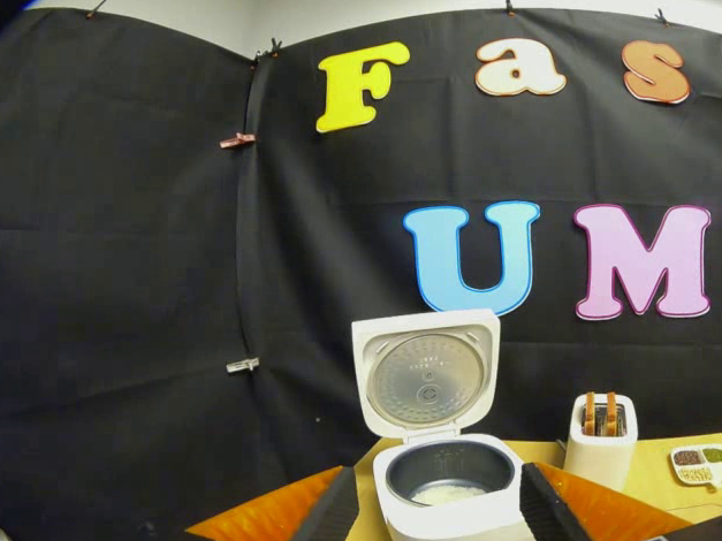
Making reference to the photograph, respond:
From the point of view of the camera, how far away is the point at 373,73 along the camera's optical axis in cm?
95.7

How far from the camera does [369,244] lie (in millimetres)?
972

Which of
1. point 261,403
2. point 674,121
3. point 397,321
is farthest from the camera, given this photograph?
point 261,403

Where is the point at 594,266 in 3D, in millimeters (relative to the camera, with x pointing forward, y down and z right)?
(738, -22, 542)

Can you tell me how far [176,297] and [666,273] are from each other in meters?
1.215

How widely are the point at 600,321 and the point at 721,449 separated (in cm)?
48.5

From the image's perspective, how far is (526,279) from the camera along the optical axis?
80.8cm

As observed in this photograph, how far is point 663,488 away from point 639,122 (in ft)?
3.165

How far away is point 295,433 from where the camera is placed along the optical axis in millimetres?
1039

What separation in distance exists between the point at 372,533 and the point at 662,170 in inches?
43.37

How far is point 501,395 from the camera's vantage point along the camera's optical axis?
836 mm

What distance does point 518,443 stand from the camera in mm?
746

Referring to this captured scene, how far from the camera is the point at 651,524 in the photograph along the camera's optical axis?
0.055 metres

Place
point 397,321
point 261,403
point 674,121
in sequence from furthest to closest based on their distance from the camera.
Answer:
point 261,403
point 674,121
point 397,321

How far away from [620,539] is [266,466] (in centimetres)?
116.3

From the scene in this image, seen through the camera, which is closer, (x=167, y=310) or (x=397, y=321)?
(x=397, y=321)

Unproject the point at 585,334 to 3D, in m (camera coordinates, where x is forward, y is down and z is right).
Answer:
(0.748, 0.167, 0.532)

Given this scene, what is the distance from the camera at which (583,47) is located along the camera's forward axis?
70.7 centimetres

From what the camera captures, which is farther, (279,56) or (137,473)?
(279,56)

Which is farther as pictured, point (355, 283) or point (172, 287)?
point (355, 283)

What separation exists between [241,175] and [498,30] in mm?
909

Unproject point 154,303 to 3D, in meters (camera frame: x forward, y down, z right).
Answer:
(0.803, 0.076, -0.510)

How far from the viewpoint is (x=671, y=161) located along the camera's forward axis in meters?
0.637
